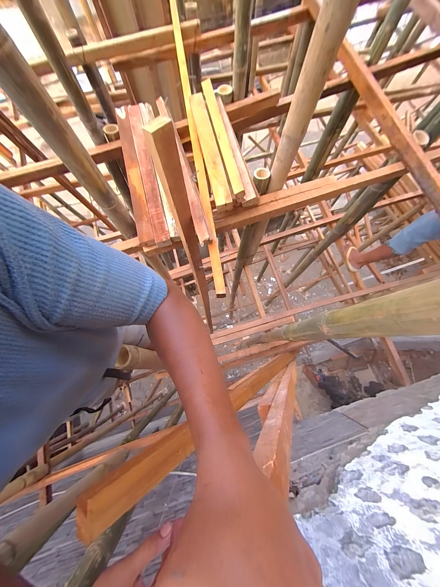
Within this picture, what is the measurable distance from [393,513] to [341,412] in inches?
50.40

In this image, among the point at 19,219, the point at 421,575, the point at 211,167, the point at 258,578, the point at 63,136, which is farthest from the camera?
the point at 211,167

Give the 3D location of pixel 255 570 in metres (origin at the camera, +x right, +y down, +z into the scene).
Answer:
(0.020, 0.154, 0.110)

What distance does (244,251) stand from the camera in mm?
1409

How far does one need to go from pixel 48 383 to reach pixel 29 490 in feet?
5.846

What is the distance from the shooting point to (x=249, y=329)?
4.761ft

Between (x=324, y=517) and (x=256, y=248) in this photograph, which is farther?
(x=256, y=248)

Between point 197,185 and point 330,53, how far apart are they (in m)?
0.476

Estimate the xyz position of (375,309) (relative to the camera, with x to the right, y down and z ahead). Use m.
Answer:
(0.263, 0.027, 0.333)

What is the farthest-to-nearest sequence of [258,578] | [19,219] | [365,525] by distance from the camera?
[365,525] → [19,219] → [258,578]

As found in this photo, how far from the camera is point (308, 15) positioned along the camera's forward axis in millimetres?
1332

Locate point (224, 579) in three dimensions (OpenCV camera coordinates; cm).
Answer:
(0.2, 15.6, 10.7)

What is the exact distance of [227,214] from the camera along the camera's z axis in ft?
2.743

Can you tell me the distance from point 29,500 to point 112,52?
337.9 cm

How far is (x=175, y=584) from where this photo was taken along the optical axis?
0.363 ft

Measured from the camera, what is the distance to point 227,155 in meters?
0.761

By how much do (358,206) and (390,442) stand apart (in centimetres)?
133.4

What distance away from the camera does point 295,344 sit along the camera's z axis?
1399mm

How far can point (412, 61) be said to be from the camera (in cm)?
108.6

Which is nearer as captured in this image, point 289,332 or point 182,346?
point 182,346

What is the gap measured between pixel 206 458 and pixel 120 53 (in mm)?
1962

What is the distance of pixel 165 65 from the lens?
1348 millimetres

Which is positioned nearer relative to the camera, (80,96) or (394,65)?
(80,96)
